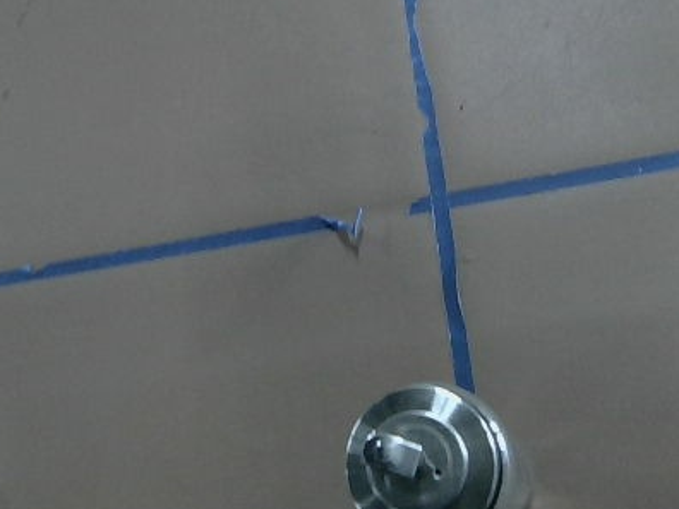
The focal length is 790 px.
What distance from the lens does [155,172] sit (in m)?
0.51

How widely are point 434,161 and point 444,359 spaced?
0.12 metres

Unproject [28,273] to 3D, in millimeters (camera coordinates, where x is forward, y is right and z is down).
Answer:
(515, -199, 12)

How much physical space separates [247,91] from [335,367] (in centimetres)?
19.0

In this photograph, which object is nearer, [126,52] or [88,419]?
[88,419]

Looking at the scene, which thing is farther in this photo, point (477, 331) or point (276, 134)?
point (276, 134)

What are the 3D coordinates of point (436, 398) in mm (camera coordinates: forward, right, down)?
(273, 33, 49)

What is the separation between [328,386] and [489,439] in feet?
0.62

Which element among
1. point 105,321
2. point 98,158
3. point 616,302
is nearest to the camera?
point 616,302

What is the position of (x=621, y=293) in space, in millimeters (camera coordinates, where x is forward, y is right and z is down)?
(424, 152, 21)

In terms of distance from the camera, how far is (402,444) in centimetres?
26.3

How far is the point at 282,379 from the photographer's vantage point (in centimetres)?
45.6

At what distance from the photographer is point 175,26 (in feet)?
1.77

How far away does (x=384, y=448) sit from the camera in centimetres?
26.5

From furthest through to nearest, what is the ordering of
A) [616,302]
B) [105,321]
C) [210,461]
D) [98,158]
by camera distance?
[98,158], [105,321], [210,461], [616,302]

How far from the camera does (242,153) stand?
50.2 centimetres

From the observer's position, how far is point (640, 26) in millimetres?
462

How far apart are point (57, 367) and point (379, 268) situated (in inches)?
8.13

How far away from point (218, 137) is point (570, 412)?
0.27 m

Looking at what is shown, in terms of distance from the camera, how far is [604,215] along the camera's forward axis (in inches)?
17.22

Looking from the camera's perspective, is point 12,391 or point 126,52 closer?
point 12,391

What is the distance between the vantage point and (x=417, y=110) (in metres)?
0.48

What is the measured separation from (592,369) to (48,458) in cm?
31.5
